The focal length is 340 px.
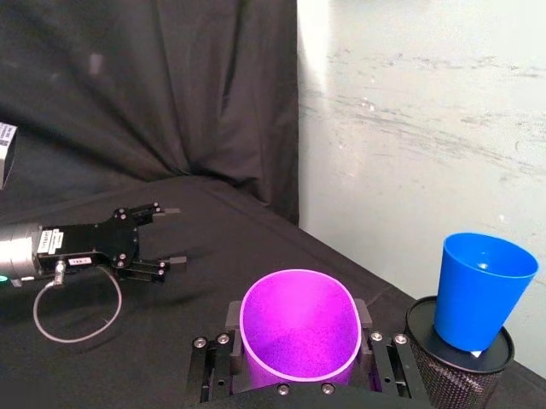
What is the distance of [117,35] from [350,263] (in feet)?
2.03

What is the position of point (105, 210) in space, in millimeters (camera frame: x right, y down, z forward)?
(-346, 12, 694)

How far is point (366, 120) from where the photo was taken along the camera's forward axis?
787 mm

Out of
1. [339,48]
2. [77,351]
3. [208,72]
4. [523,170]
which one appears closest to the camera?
[77,351]

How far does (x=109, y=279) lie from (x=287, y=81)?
24.00 inches

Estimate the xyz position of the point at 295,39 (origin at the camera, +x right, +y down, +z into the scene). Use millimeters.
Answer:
(58, -416, 838)

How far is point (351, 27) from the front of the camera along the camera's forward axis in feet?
2.48

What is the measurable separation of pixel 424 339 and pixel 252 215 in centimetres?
44.3

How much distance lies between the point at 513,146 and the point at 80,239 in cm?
65.1

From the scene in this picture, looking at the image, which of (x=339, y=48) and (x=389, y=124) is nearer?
(x=389, y=124)

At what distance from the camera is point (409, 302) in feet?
1.49

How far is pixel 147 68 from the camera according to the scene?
70.0 cm

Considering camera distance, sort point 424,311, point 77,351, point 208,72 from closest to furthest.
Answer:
point 424,311, point 77,351, point 208,72

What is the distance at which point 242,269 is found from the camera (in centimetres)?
51.9

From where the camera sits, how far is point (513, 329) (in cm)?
63.2

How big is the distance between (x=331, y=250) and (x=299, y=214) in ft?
1.49

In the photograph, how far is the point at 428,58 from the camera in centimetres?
62.9

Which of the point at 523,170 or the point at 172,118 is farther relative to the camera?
the point at 172,118

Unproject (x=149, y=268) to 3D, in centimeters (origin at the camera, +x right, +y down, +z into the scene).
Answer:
(-13.4, 7.0, 36.5)

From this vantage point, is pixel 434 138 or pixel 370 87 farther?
pixel 370 87

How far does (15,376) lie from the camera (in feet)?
1.15

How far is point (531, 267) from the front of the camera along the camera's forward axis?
0.801 feet

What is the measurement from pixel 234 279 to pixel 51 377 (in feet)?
0.79
